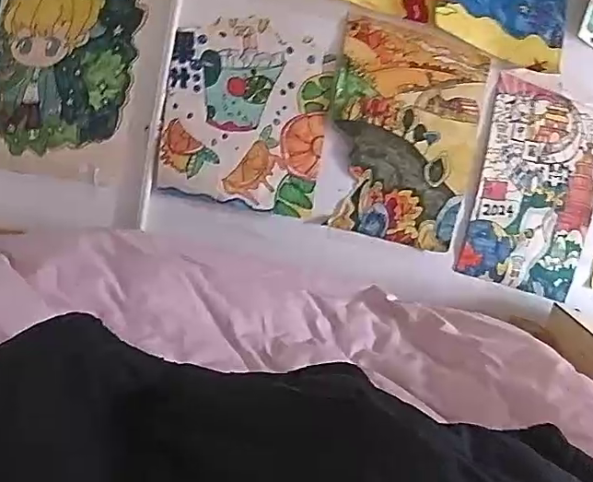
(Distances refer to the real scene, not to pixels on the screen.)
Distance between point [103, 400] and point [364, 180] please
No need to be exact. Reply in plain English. Between point [103, 400] and point [364, 180], the distance is 67 cm.
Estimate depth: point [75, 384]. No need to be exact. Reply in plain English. The estimated depth of point [75, 384] from the camera is 27 cm.
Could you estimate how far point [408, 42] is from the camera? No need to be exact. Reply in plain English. From the viewpoint of this photo, point [408, 42] is 84 cm away.
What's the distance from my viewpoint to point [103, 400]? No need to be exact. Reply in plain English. Point [103, 400] sits 27 cm from the camera.
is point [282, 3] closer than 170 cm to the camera yep
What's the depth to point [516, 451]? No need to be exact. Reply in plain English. From the viewpoint of this photo, point [516, 451] is 30 cm away.
